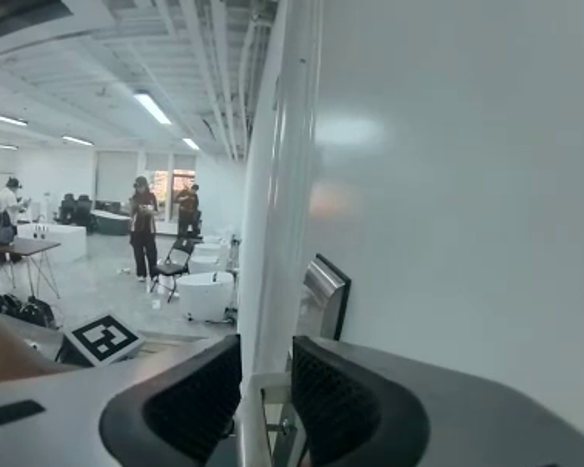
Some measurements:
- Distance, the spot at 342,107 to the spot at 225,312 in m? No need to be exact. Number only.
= 2.8
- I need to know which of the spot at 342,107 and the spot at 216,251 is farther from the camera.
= spot at 216,251
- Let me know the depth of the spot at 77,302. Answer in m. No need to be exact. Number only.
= 2.1
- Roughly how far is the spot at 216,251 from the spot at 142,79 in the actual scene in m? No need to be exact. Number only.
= 2.7
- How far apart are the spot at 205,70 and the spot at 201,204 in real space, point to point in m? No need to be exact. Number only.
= 2.8
